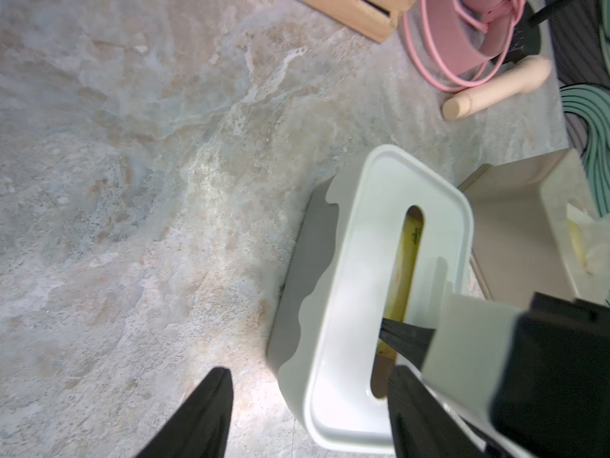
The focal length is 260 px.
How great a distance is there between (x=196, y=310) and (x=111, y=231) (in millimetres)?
80

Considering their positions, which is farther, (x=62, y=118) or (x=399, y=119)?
(x=399, y=119)

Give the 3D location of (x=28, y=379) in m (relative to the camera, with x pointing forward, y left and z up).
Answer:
(0.160, 0.172, -0.088)

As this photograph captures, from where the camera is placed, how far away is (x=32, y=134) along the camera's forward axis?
17.2cm

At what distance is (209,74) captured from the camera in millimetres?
223

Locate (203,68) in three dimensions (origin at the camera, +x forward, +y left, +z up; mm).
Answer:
(221, 86, 127)

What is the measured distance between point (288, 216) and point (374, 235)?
86 millimetres

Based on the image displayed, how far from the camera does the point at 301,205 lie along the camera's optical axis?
24.8cm

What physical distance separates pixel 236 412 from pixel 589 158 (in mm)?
777

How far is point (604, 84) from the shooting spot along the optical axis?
19.43 inches

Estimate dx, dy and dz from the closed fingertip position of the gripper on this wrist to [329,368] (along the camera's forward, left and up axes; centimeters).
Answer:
(7.8, -1.5, -3.6)

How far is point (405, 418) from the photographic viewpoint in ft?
0.26

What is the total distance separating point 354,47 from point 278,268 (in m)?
0.25

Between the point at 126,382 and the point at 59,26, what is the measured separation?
23.6 centimetres

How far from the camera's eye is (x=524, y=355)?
0.219 feet

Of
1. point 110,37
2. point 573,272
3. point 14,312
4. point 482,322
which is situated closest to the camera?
point 482,322

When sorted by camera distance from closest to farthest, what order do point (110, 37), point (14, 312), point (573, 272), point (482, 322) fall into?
point (482, 322) → point (14, 312) → point (110, 37) → point (573, 272)

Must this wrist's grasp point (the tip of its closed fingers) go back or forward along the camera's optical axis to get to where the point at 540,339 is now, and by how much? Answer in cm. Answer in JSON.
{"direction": "back", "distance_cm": 2.9}

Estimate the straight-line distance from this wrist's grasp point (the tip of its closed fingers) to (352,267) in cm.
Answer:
9.7

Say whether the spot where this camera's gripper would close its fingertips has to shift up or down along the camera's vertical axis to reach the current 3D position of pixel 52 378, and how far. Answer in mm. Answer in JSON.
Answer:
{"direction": "down", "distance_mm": 37}

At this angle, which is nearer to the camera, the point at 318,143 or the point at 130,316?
the point at 130,316

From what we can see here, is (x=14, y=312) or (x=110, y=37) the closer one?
(x=14, y=312)

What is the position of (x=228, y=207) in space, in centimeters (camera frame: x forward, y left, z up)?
(22.0, 6.5, 1.7)

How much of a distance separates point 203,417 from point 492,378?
81mm

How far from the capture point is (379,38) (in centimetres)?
29.9

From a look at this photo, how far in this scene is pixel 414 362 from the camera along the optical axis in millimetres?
174

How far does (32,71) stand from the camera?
0.17 m
